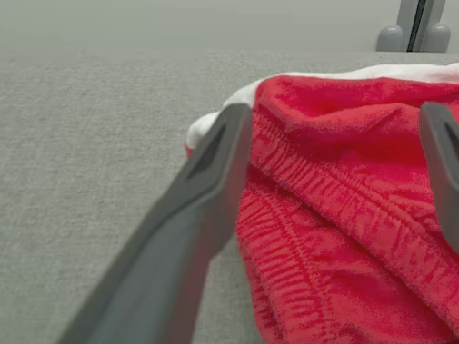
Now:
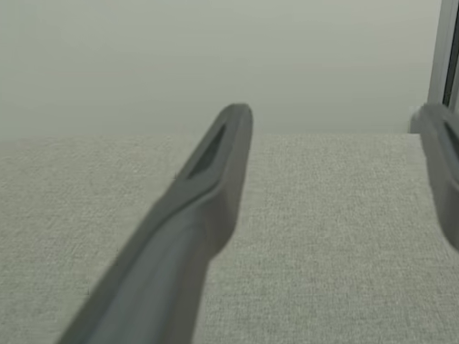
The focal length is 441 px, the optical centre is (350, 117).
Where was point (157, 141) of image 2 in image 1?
[46, 55]
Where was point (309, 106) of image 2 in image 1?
[260, 20]
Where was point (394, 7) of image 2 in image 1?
out of view
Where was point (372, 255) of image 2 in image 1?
hidden
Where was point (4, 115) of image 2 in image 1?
out of view
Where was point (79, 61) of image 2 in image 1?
out of view
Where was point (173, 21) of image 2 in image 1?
out of view
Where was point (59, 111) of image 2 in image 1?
out of view
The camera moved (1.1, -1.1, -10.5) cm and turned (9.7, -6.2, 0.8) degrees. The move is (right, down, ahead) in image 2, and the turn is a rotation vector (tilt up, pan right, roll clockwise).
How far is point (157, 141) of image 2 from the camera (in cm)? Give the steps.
In image 1: (46, 55)
Lens distortion: too large to triangulate
Depth by eye ≈ 44.0 cm
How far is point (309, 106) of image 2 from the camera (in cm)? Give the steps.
In image 1: (260, 20)
Lens distortion: small
Without the rotation = (260, 20) rotated by (-9.7, 6.2, -0.8) degrees = (310, 98)
Parallax in y = 98 − 106 = -8 px, too small to triangulate
Depth by eye ≈ 79.8 cm
